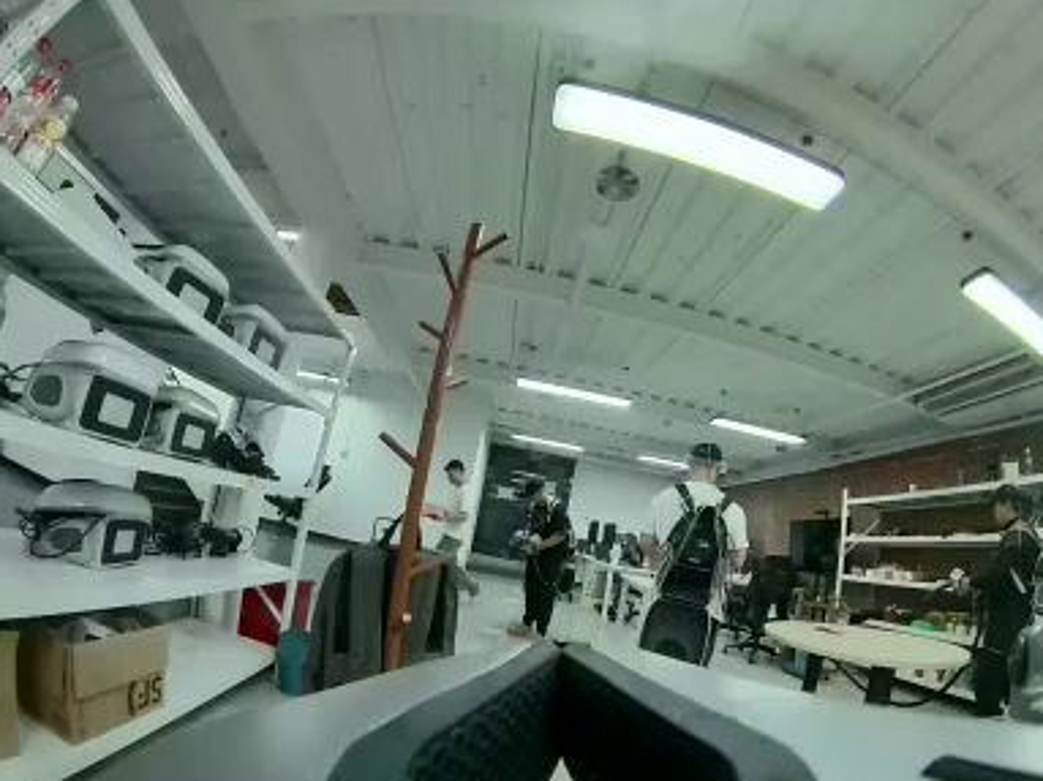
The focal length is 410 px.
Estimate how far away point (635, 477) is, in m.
5.647
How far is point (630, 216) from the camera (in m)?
2.118
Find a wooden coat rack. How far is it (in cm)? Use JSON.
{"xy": [477, 251], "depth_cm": 84.7}
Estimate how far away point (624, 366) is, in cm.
410.4
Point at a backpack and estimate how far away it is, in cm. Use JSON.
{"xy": [695, 545], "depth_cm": 169.1}
